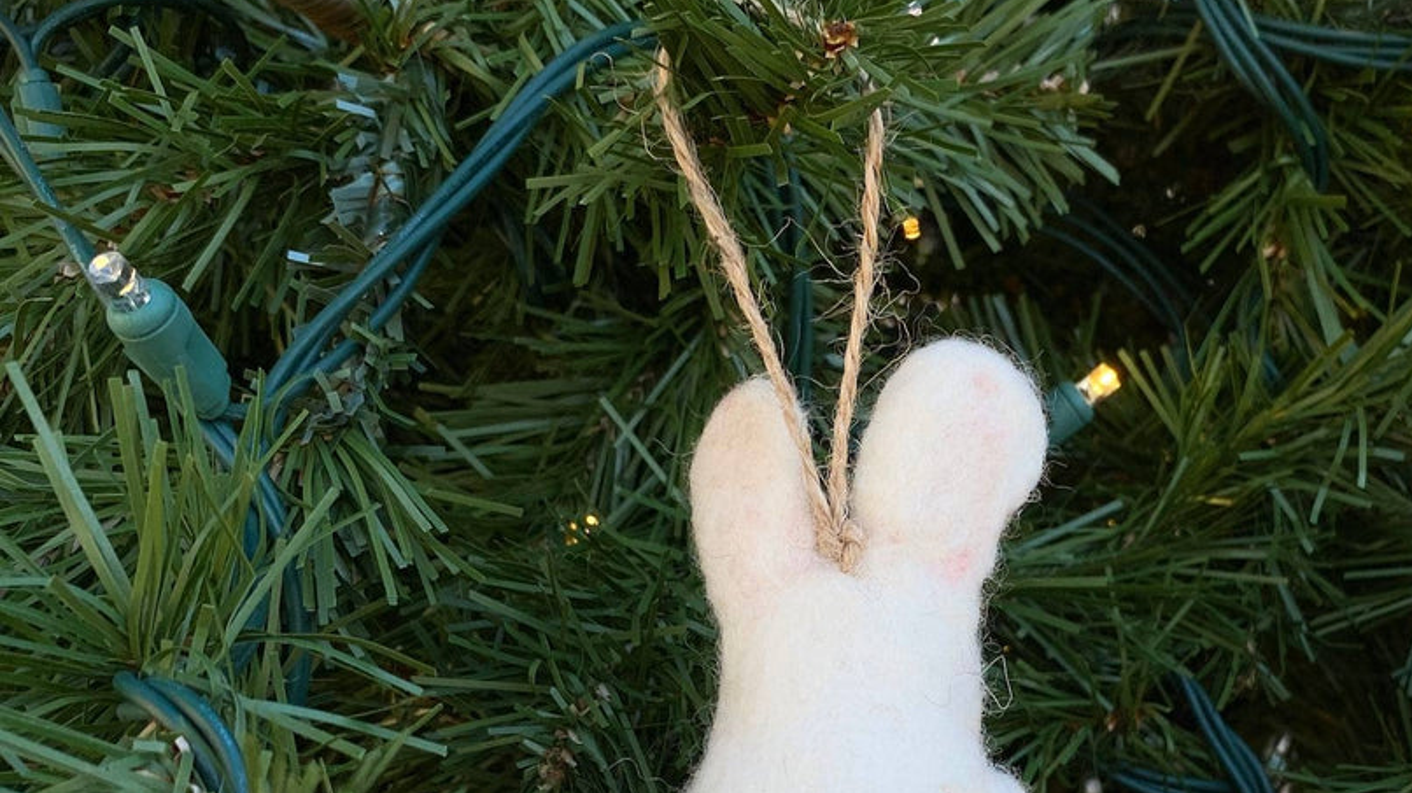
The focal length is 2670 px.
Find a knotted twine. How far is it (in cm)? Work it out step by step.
Location: (764, 342)
Endpoints: (659, 48), (852, 569)
Size in pixels = sqrt((852 - 659)^2 + (569 - 48)^2) = 556 px
Physical size: about 7.4 cm
Depth = focal length * physical size / size in pixels = 2670 * 7.4 / 556 = 35.5 cm
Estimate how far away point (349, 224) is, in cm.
38.3
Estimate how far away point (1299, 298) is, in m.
0.433
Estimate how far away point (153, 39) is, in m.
0.404
